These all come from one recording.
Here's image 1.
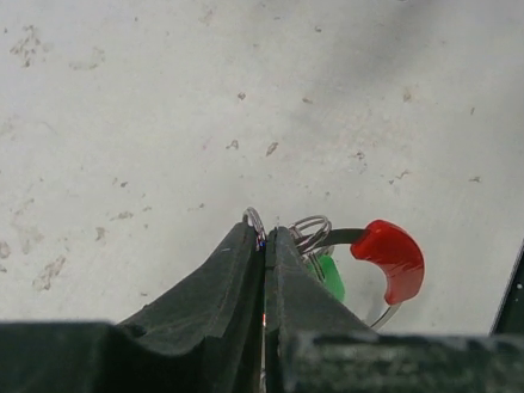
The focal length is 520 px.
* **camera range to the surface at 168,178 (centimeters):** 31.6
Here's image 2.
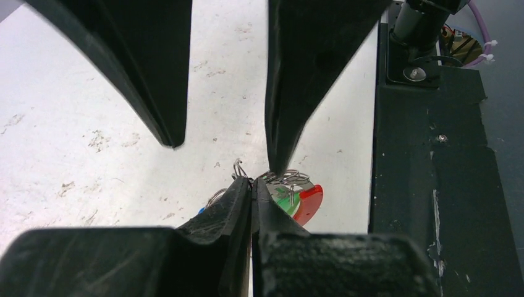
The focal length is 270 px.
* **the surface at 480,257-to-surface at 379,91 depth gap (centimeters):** 11.5
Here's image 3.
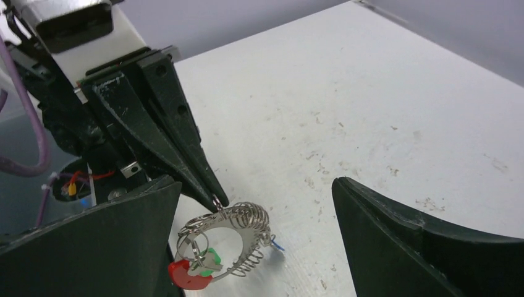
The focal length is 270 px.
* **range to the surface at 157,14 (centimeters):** 62.7
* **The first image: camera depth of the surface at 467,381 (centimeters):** 3.2
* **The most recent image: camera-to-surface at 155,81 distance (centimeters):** 18.9
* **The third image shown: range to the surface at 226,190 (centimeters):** 42.5
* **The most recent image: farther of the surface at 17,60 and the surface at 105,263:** surface at 17,60
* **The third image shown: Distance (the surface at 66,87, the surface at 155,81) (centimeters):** 16.3
